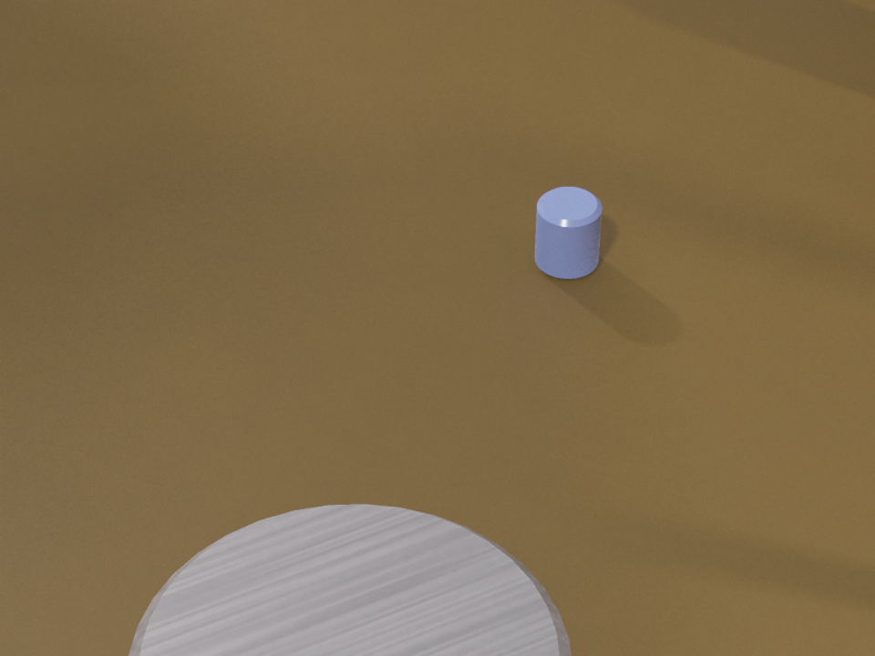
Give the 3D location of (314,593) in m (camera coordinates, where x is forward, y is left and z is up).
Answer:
(0.331, 0.019, -0.040)

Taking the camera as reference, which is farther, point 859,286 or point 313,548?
point 859,286

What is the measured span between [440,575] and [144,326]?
28.2 centimetres

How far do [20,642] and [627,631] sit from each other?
0.471 ft

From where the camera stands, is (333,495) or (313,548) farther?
(333,495)

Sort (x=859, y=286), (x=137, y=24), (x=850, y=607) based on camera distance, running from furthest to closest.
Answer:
(x=137, y=24)
(x=859, y=286)
(x=850, y=607)

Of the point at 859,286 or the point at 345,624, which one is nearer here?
the point at 345,624

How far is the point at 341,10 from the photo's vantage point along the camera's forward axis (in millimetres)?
725

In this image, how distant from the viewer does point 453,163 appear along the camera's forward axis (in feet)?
2.17

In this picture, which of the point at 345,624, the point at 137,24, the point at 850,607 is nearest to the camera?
the point at 345,624

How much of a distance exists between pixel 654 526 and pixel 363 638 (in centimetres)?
22.9

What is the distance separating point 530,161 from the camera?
2.167ft

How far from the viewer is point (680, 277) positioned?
0.62m

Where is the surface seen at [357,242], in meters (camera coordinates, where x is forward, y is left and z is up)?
(0.630, 0.023, 0.025)

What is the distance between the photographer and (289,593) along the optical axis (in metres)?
0.33

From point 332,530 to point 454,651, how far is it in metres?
0.03

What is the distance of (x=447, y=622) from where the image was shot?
1.073 ft

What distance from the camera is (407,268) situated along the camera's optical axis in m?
0.62

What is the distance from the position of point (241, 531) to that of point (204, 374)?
0.813 feet

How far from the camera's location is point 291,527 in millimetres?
342

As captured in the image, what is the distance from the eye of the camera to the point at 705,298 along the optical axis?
0.61 m

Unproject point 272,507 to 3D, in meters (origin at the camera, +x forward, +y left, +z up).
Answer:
(0.549, 0.041, -0.045)

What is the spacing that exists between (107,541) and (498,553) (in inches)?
8.73
